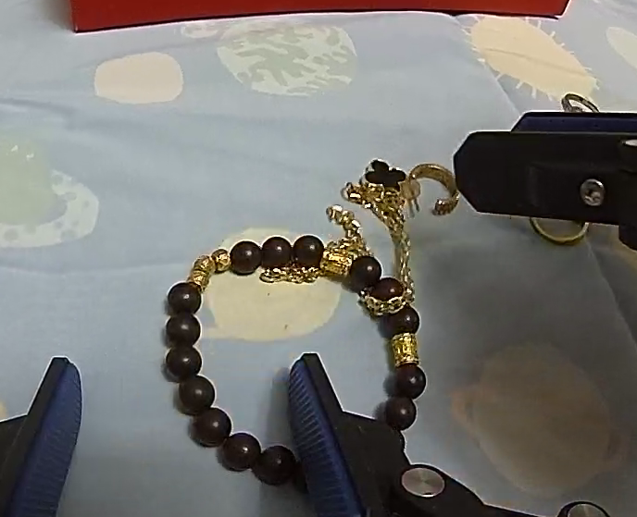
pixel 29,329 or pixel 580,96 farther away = pixel 580,96
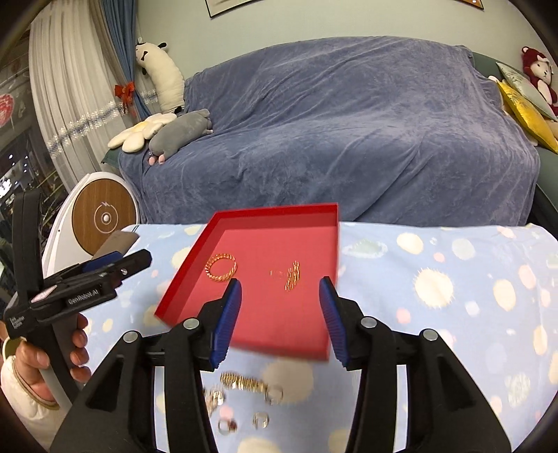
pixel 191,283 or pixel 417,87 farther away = pixel 417,87
